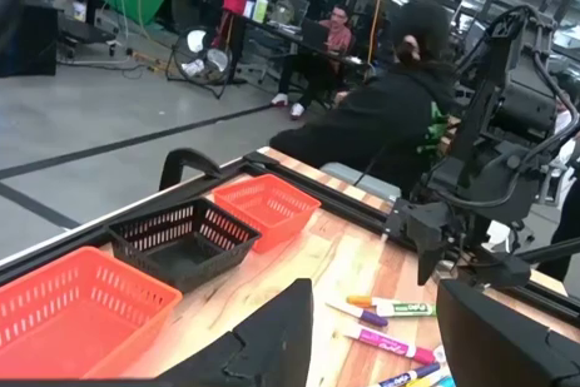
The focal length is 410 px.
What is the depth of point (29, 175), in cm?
198.4
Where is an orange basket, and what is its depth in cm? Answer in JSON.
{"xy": [266, 202], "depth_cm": 71.4}
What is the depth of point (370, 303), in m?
0.577
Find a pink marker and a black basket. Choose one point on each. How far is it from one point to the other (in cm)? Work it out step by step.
Pink marker: at (357, 332), depth ≈ 50.9 cm
Black basket: at (187, 242), depth ≈ 55.8 cm
Gap across the image ≈ 25.8 cm
Depth gap = 55.8 - 50.9 = 4.9 cm
Straight-line distance = sqrt(gap across the image^2 + depth gap^2) = sqrt(25.8^2 + 4.9^2) = 26.3 cm
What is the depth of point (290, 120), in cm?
444.6
